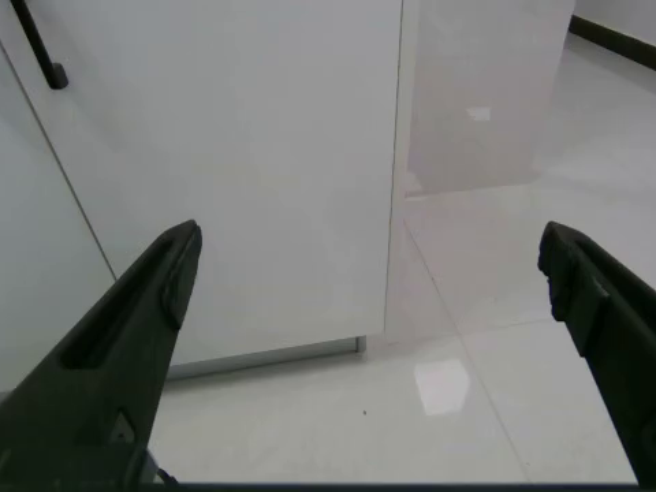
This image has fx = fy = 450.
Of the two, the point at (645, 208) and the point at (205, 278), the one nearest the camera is the point at (205, 278).
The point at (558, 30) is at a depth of 103.8 cm.
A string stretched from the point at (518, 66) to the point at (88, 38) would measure 99.3 cm.
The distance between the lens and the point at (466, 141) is 120.8 cm.
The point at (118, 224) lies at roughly 56.6 cm from the camera.
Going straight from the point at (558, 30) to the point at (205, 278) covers 99.2 cm.
